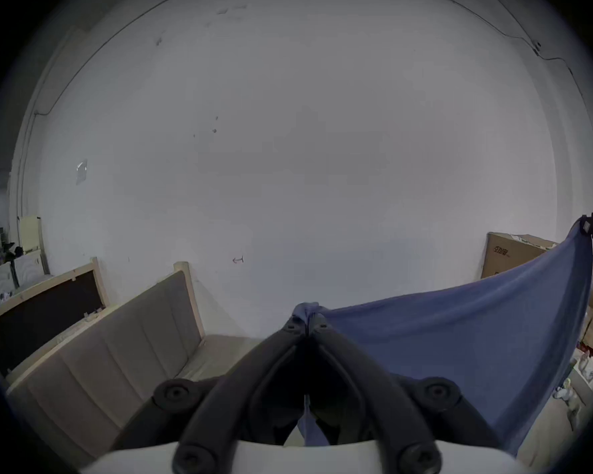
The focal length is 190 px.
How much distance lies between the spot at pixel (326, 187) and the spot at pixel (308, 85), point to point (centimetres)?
44.3 centimetres
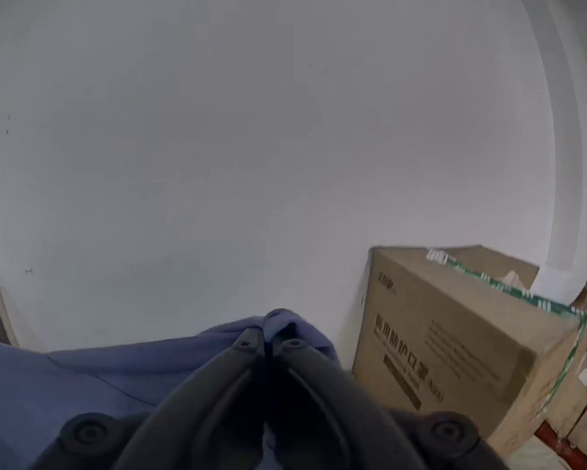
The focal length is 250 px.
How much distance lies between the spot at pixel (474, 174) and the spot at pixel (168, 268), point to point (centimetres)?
113.8 centimetres
